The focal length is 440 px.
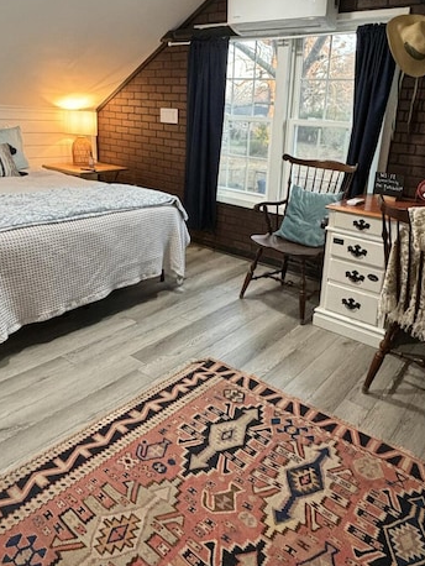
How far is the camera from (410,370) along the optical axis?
2.43 meters

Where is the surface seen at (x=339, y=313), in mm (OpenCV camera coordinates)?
(834, 185, 2797)

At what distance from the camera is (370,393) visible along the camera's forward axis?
2235 mm

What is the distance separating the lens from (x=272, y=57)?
341 cm

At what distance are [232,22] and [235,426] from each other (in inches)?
116

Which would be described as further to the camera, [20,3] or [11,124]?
[11,124]

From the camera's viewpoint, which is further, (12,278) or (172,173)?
(172,173)

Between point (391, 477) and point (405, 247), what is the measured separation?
0.96 meters

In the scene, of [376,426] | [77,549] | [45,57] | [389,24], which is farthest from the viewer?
[45,57]

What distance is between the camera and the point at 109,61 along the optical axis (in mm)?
4148

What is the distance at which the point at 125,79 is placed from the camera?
4.55m

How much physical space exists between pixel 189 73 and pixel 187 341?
2.55 m

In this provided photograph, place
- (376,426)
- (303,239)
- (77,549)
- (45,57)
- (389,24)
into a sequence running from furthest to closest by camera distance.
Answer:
(45,57) > (303,239) > (389,24) > (376,426) > (77,549)

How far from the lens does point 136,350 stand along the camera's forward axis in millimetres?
2580

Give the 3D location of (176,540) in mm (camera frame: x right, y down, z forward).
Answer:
(-107, 830, 1523)

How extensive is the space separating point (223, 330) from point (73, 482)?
51.4 inches

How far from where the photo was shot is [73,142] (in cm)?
490

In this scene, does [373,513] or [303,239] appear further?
[303,239]

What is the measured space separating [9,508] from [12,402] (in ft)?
2.00

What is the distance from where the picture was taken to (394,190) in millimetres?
2679

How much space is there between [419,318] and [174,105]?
3.25 meters

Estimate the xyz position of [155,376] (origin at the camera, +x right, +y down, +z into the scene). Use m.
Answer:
(-0.28, 0.47, 2.35)

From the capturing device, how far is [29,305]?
2.51 metres
